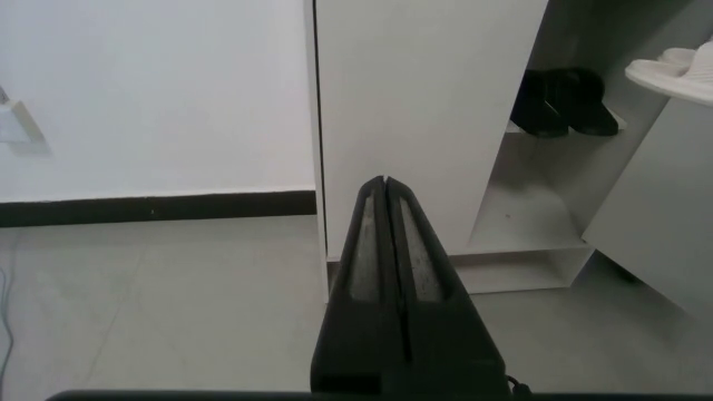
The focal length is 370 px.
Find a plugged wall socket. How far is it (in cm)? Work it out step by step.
Pixel: (18, 127)
Edge pixels: (21, 101), (21, 142)
Apparent span = 142 - 101 = 41 px
Physical span ~ 7.9 cm
Distance = focal length * physical span / apparent span = 370 * 7.9 / 41 = 71.3 cm
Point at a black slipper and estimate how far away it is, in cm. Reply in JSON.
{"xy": [575, 84], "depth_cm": 65.4}
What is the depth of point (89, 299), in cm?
76.0
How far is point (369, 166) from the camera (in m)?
0.509
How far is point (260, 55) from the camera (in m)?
0.681
